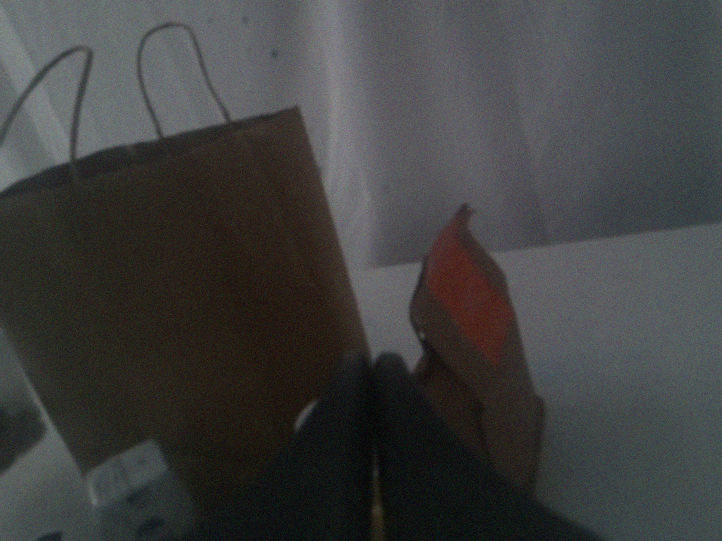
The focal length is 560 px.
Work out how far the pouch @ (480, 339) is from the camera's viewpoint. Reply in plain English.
Somewhere near 347 mm.
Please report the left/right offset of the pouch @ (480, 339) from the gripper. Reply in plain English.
78 mm to the right, more or less.
